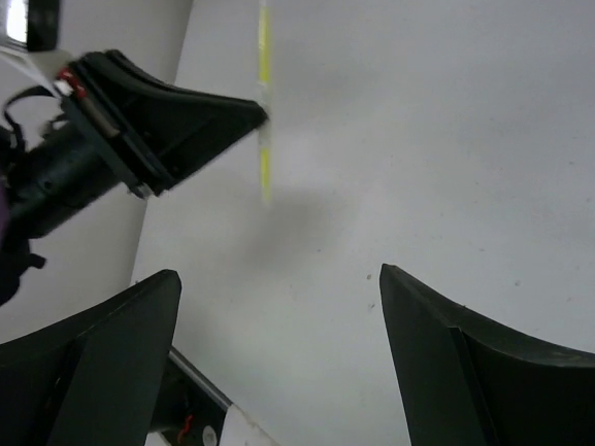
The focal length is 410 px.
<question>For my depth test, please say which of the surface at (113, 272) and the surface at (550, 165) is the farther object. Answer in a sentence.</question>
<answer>Ranking the surface at (113, 272) and the surface at (550, 165) by depth, the farther comes out as the surface at (113, 272).</answer>
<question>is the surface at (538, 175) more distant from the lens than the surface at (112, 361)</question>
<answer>Yes</answer>
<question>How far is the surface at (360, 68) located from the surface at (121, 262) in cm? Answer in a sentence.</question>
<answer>Measured in 3D, the distance from the surface at (360, 68) to the surface at (121, 262) is 59.8 cm.</answer>
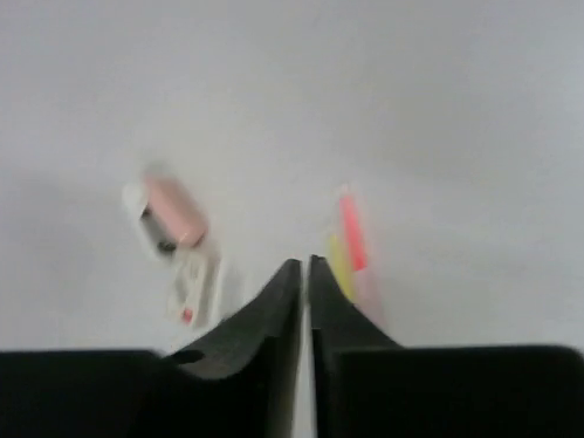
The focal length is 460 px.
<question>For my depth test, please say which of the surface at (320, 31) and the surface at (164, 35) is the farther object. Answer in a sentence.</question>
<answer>Ranking the surface at (320, 31) and the surface at (164, 35) by depth, the farther comes out as the surface at (164, 35).</answer>
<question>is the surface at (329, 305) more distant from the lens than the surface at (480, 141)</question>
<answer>No</answer>
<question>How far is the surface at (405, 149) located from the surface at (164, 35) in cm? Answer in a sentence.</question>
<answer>Measured in 3D, the distance from the surface at (405, 149) to the surface at (164, 35) is 20.5 cm.</answer>
